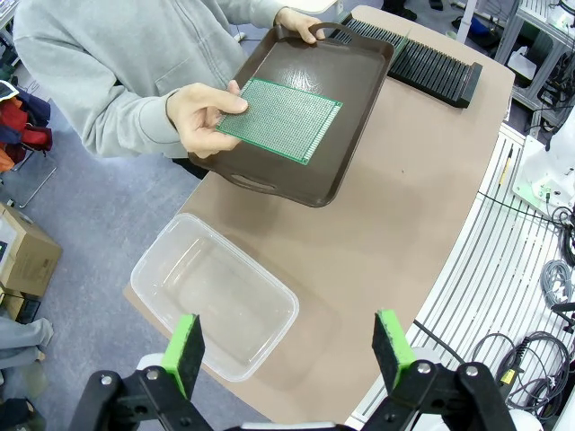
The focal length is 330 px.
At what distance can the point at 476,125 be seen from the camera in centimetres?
74.8

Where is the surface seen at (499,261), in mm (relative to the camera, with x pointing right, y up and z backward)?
(584, -117, -756)

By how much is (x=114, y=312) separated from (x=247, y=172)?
148.3 cm

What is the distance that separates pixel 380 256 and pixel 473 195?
284mm

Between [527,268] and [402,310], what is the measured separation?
1.499 ft

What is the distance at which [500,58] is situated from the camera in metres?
1.474

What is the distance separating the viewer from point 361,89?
588mm

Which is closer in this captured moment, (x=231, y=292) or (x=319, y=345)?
(x=319, y=345)

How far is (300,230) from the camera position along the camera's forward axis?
0.718 metres

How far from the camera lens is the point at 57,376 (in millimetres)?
1477

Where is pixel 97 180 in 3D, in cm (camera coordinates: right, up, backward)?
(-128.4, 26.6, -191.3)

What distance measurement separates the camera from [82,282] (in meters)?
1.675

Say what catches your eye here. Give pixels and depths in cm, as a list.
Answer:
- box (216, 297): 69.3 cm
- tray (350, 135): 56.2 cm

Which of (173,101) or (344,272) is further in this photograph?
(344,272)

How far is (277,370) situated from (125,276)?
136.5 centimetres

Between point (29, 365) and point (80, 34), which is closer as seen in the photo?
point (80, 34)

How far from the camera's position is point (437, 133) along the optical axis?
75.4cm

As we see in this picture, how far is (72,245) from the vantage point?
177.1 cm
